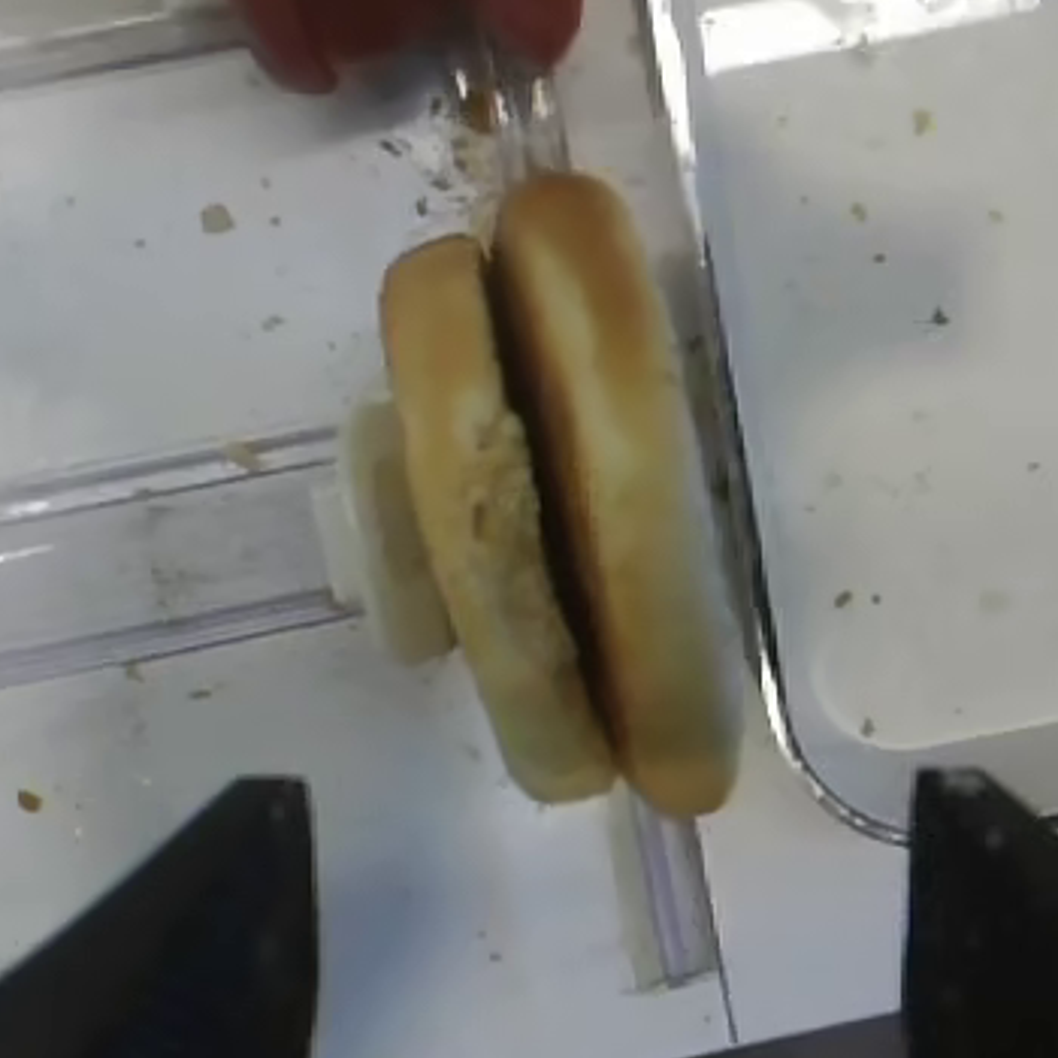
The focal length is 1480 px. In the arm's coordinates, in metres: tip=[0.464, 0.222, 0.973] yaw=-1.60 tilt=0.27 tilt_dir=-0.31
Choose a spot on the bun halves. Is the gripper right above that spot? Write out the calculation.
Bun halves: pixel (560, 488)
Going straight down, the gripper lands at: (563, 698)
Error right in the picture ~ 0.000 m
Error up in the picture ~ 0.027 m
Picture right, in the arm's axes = (cos(yaw), sin(yaw)) = (cos(-1.60), sin(-1.60)) = (-0.029, -1.000)
Picture up, in the arm's axes = (-sin(yaw), cos(yaw)) = (1.000, -0.029)
Move = error right * picture right + error up * picture up = 0.000 * (-0.029, -1.000) + 0.027 * (1.000, -0.029) = (0.027, -0.001) m
New position = tip + move = (0.464, 0.222) + (0.027, -0.001) = (0.491, 0.221) m
Length of the move = sqrt(0.027**2 + (-0.001)**2) = 0.027 m
Lined up (within 0.02 m)? 0.027 >= 0.02, so no
